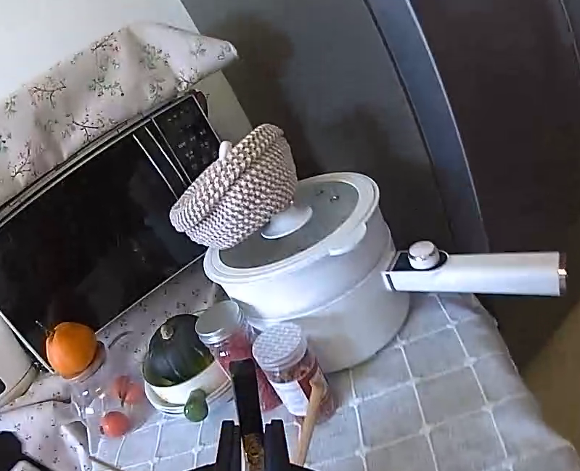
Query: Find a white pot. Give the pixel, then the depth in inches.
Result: (319,295), 19.1 in
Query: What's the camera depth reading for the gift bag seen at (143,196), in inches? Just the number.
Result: not in the image
